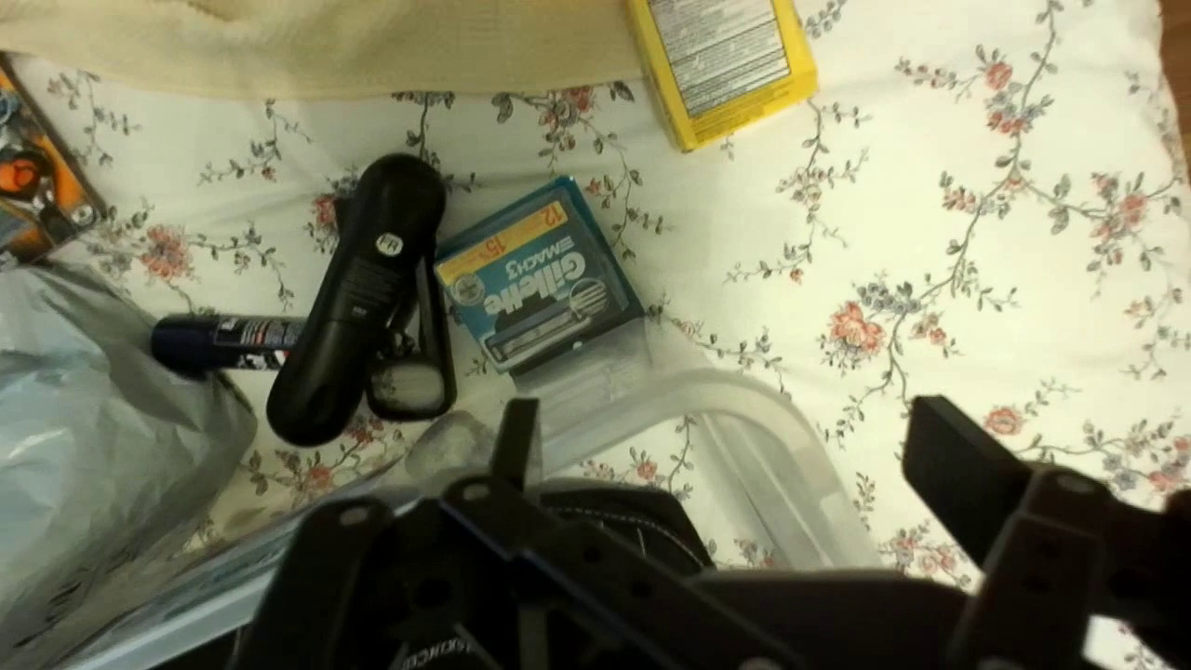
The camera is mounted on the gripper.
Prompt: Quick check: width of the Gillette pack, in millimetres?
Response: 105 mm

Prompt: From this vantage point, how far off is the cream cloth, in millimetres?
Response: 388 mm

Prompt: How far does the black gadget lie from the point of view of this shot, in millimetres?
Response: 410 mm

